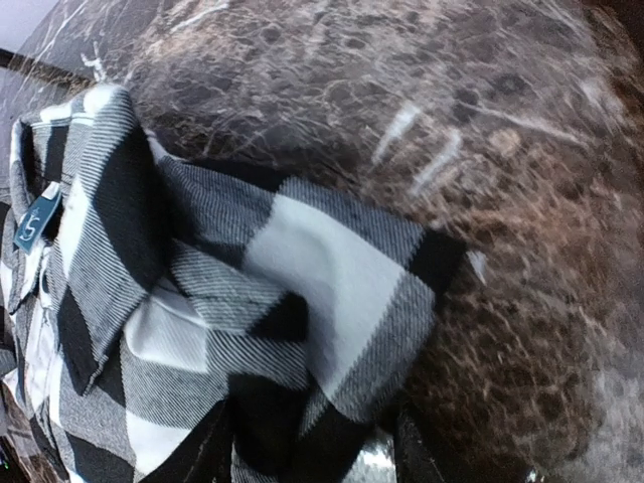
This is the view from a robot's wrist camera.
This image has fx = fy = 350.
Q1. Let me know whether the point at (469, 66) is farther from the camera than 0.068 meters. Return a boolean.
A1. true

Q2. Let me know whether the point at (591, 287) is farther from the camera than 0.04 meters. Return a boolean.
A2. true

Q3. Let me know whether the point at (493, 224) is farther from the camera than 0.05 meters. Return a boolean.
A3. true

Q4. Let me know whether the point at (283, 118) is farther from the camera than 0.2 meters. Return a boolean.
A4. false

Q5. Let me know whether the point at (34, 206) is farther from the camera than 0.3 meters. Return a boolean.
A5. false

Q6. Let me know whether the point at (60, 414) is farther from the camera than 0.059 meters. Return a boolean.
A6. true

